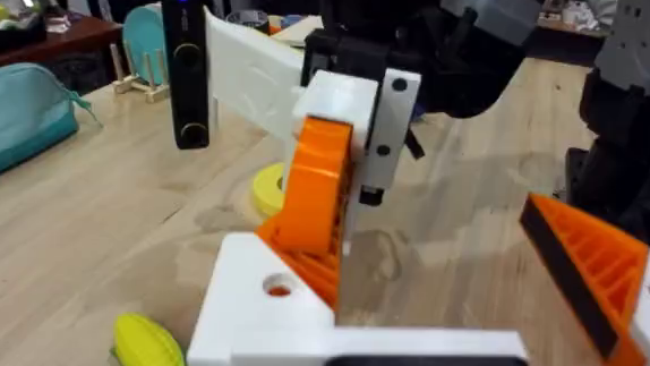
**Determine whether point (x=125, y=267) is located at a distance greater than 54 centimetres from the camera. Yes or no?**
no

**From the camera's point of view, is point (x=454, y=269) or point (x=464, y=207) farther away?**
point (x=464, y=207)

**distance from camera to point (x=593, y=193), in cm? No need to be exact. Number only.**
41

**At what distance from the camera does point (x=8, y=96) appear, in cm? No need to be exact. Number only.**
49

